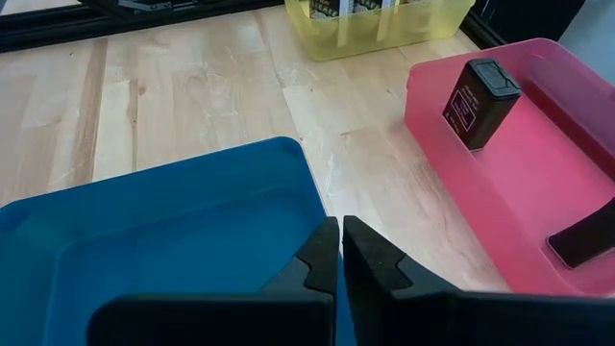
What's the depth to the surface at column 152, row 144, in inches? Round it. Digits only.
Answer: 14
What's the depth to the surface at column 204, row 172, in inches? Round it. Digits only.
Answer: 11
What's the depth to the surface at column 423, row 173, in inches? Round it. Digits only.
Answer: 13
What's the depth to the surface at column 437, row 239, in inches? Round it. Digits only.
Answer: 12
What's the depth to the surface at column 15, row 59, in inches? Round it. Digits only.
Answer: 18
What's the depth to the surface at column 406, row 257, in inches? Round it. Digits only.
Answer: 3
